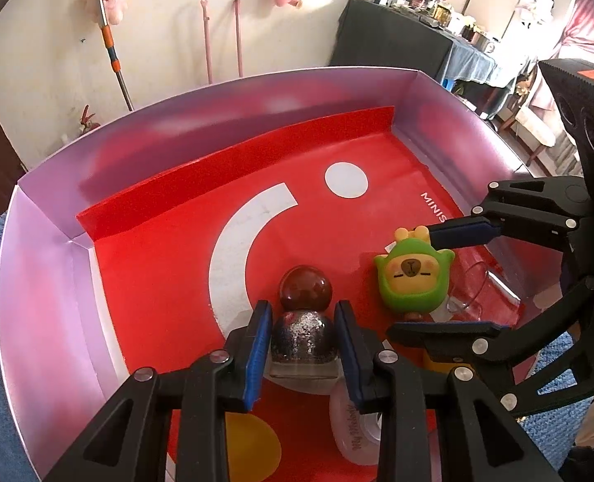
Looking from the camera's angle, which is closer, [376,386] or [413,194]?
[376,386]

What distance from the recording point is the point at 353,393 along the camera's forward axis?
7.0 centimetres

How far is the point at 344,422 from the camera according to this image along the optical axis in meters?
0.088

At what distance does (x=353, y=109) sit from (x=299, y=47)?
4.277 ft

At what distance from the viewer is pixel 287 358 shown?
3.82 inches

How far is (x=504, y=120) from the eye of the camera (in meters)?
1.951

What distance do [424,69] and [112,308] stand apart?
125.4 cm

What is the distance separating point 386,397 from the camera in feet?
0.207

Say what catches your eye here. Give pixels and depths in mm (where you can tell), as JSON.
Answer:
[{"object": "shallow box", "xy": [48, 211]}, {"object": "round dark-red cap", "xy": [305, 287], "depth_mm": 116}, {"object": "white round case", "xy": [356, 429], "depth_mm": 84}, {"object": "small glitter bottle", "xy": [304, 339], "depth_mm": 101}]

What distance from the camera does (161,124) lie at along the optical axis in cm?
11.4

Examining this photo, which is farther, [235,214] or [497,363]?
[235,214]

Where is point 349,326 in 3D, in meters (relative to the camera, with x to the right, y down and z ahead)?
(0.021, 0.034, 0.096)

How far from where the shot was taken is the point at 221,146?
14.7 centimetres

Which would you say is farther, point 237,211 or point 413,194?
point 413,194

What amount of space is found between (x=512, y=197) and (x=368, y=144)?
0.405ft

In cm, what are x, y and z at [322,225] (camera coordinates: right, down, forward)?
(1.6, -1.0, 16.0)

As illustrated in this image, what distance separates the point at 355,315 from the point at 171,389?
10.2 centimetres

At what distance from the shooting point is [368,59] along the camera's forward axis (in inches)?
41.30
